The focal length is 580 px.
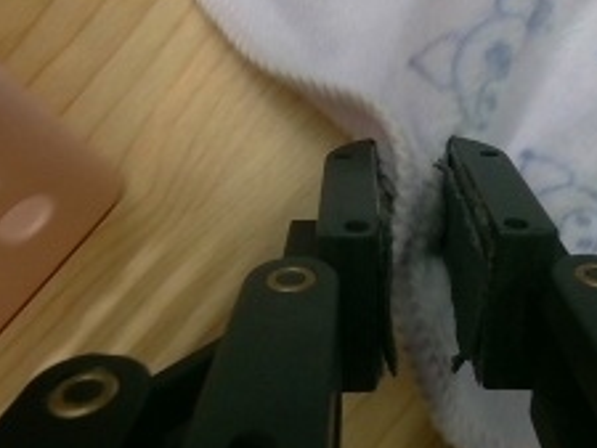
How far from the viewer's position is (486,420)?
3.55 inches

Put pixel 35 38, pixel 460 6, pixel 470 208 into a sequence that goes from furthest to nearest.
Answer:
pixel 35 38 → pixel 460 6 → pixel 470 208

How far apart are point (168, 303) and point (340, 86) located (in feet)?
0.175

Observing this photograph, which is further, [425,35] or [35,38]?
[35,38]

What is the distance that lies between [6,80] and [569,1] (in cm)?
9.8

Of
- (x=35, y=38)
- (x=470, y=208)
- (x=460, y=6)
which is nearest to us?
(x=470, y=208)

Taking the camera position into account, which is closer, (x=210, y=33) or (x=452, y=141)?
(x=452, y=141)

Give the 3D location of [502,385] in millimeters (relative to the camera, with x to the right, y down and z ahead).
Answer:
(29, 23, 80)

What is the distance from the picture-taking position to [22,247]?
106 millimetres

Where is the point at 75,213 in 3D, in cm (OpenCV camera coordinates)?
(-4.0, -0.2, 11.2)

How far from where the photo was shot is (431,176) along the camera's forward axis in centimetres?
10.0

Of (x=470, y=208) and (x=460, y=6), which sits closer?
(x=470, y=208)

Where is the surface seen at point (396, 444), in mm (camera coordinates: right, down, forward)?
(18, 39, 103)

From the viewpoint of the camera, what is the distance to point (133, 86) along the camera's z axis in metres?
0.128

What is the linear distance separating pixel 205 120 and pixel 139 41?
0.025 meters

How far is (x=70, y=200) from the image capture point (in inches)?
4.26

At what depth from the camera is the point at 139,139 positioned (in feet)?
0.411

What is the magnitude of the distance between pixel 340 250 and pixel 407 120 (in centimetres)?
3.8

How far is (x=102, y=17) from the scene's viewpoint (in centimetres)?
13.4

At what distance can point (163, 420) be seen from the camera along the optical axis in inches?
2.56

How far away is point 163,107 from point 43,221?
0.035 meters

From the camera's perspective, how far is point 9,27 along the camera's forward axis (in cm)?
13.7
